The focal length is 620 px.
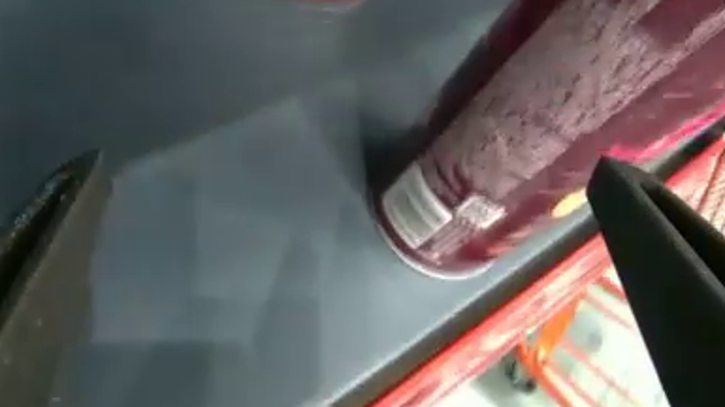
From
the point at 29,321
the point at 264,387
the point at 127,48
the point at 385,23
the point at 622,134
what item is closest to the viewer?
the point at 29,321

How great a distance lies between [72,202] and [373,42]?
0.756 ft

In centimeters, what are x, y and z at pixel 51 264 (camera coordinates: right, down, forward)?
(-4.9, 1.0, 9.3)

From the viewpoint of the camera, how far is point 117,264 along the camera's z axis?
0.218 m

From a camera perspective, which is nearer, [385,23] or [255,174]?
[255,174]

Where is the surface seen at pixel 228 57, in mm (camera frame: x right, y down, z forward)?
(-60, -66, 274)

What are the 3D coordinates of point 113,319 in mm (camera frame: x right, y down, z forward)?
(-87, 41, 209)

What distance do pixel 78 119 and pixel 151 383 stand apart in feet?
0.355

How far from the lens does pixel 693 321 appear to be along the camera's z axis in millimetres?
98

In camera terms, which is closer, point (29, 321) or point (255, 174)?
point (29, 321)

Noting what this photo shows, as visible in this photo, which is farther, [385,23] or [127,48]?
[385,23]

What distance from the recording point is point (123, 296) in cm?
21.3

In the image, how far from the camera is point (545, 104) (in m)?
0.180

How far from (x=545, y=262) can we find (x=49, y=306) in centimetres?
23.5

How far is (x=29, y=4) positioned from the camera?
9.83 inches

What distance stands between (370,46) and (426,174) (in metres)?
0.103

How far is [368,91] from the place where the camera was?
295 mm

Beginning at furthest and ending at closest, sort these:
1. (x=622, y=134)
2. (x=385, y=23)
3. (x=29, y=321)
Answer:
(x=385, y=23) > (x=622, y=134) > (x=29, y=321)

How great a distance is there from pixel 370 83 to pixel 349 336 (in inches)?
4.87

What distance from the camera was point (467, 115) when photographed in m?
0.207

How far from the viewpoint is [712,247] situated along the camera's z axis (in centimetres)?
10.4

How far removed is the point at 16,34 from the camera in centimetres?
24.2

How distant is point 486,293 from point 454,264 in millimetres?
23
